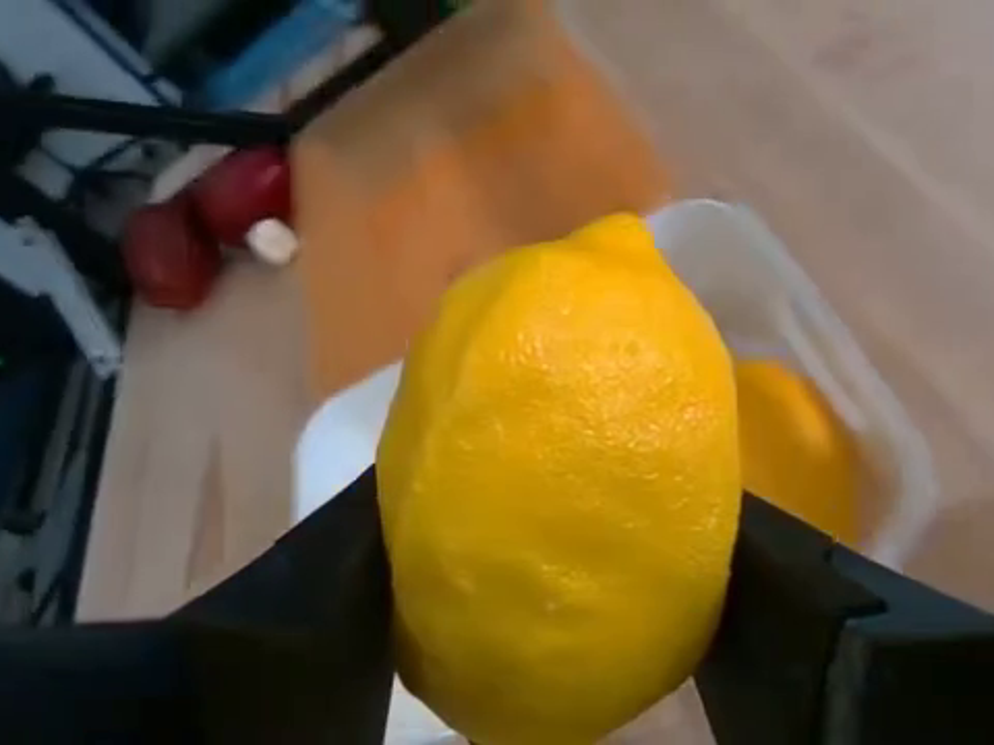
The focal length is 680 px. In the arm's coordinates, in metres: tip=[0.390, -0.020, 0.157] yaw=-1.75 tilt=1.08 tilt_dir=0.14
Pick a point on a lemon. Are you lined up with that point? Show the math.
Lemon: pixel (558, 458)
Going straight down, the gripper lands at: (554, 489)
Offset right in the image ≈ 0.015 m
Offset up in the image ≈ -0.015 m (as if seen from straight overhead; perspective puts the point's pixel above the landing spot)
Image right, in the arm's axes = (cos(yaw), sin(yaw)) = (cos(-1.75), sin(-1.75)) = (-0.178, -0.984)
Image up, in the arm's axes = (-sin(yaw), cos(yaw)) = (0.984, -0.178)
Move = offset right · image right + offset up · image up = 0.015 · (-0.178, -0.984) + (-0.015) · (0.984, -0.178) = (-0.017, -0.012) m
Goal = tip + move = (0.390, -0.020) + (-0.017, -0.012) = (0.373, -0.032) m
Distance to move = √((-0.017)² + (-0.012)²) = 0.021 m
Lined up (within 0.02 m)? 0.021 ≥ 0.02, so no
